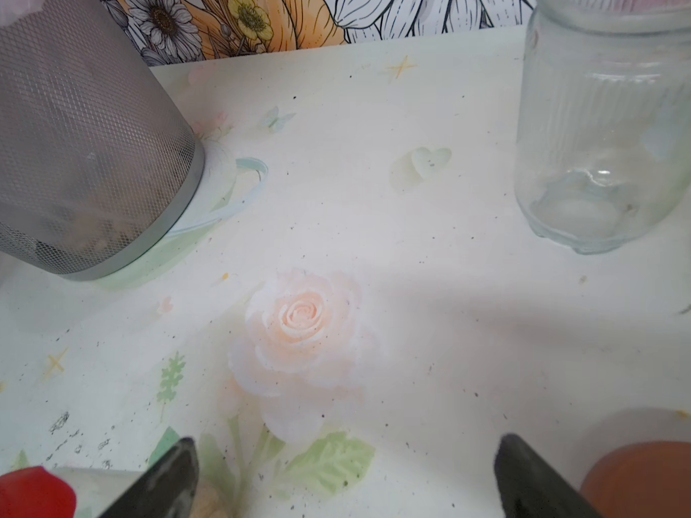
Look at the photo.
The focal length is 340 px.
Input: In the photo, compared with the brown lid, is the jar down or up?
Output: up
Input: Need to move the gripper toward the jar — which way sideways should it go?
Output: right
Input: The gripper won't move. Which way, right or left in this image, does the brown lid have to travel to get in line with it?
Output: left
